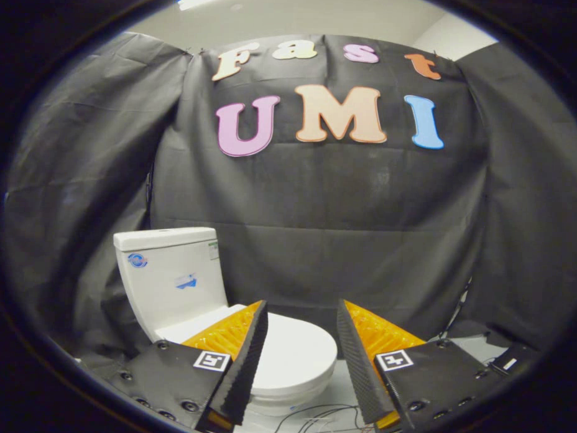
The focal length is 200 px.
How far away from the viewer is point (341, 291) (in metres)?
0.750

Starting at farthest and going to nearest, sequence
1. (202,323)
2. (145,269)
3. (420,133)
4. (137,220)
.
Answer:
(137,220)
(420,133)
(202,323)
(145,269)

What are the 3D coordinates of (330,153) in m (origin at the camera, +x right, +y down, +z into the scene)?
(0.151, -0.267, 0.710)

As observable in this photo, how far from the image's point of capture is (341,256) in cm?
74.9

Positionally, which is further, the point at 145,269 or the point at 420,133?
the point at 420,133

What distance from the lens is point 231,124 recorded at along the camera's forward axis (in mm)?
786

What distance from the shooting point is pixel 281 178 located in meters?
0.768

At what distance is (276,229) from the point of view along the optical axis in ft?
2.598

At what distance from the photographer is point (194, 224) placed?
2.762ft

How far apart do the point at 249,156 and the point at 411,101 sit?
74.4 cm

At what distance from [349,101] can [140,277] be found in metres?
0.964

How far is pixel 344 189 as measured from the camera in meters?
0.720

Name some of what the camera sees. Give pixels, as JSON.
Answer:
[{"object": "small dark box", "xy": [512, 360]}, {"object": "lid", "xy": [293, 354]}]

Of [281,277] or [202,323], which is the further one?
[281,277]

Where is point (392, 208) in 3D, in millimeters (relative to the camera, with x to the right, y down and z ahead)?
(387, -37, 696)

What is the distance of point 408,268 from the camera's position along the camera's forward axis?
69.3cm

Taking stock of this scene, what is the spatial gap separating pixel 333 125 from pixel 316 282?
0.698 metres

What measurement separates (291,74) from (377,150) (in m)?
0.540
